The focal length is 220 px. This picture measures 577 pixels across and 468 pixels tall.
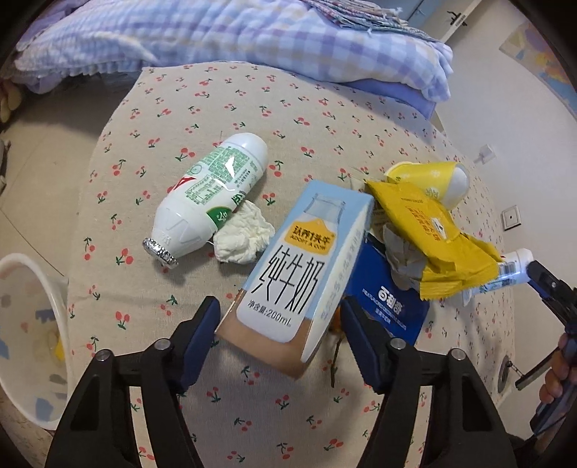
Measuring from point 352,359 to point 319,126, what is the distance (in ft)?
0.761

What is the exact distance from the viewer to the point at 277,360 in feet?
0.316

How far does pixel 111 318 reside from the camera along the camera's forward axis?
114 millimetres

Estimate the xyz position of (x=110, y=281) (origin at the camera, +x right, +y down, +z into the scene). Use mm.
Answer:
(-123, 27, 122)

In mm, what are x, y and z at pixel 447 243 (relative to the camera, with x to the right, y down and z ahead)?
(118, 0, 127)

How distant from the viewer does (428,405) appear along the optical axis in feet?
0.495

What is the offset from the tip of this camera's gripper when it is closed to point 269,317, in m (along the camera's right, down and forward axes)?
(-0.006, 0.001, -0.028)

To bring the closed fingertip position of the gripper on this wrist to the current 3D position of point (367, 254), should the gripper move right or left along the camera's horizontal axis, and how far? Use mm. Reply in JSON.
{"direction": "right", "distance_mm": 65}

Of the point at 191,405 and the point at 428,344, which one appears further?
the point at 428,344

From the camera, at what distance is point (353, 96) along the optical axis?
0.873 feet

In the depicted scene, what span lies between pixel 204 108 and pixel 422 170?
0.751 feet

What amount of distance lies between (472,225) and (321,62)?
351mm

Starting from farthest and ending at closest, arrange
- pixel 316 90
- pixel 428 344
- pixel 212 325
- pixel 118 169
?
pixel 316 90 > pixel 428 344 > pixel 118 169 > pixel 212 325

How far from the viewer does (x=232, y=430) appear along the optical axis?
109mm

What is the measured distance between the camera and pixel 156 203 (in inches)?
5.79

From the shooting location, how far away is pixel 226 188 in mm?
137

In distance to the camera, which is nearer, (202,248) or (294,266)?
(294,266)

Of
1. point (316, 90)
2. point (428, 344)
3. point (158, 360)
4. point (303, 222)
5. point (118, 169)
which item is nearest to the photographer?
point (158, 360)

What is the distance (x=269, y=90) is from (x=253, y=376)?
28.8 centimetres

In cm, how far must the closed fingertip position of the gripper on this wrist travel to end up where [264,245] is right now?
3.8

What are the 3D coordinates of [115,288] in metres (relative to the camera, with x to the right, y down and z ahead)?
(-0.117, 0.032, 0.121)

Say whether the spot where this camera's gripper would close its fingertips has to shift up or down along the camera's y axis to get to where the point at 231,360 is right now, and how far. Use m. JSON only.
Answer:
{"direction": "down", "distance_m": 0.041}

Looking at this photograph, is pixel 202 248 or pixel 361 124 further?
pixel 361 124

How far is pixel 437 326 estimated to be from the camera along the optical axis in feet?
0.603

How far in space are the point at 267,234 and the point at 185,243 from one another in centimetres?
5.4

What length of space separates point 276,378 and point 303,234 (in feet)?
0.325

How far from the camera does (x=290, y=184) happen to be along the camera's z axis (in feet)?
0.600
